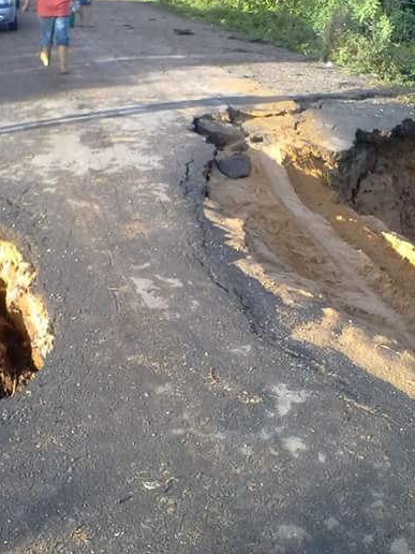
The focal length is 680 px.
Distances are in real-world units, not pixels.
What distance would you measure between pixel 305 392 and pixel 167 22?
15.7 metres

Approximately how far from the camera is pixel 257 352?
13.8 feet

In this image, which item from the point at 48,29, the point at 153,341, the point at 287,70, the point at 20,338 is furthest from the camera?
the point at 287,70

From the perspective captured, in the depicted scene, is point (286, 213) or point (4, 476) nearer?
point (4, 476)

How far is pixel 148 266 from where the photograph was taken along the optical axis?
5.19 meters

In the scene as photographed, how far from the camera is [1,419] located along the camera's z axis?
3.61 metres

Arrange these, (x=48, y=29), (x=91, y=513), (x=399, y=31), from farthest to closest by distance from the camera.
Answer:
(x=399, y=31) → (x=48, y=29) → (x=91, y=513)

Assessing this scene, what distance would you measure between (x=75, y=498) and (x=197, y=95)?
7.79m

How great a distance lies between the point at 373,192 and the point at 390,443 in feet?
20.5

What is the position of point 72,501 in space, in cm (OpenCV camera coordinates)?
(-62, 103, 311)

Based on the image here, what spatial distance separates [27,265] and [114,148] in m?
2.72

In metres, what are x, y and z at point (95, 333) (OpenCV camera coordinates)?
(-0.71, 0.36, 4.35)

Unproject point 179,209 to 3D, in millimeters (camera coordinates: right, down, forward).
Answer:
(-251, -605, 6145)

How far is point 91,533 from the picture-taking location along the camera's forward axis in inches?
116

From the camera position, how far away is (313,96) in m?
10.3

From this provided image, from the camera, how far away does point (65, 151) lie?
24.6ft

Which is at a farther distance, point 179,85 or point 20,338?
point 179,85

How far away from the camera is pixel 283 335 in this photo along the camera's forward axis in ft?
14.5

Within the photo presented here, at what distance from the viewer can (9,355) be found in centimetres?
503

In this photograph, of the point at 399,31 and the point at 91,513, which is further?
the point at 399,31

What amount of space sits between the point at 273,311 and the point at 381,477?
163 cm

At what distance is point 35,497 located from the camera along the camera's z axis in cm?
314

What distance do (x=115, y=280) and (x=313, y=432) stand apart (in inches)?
80.1
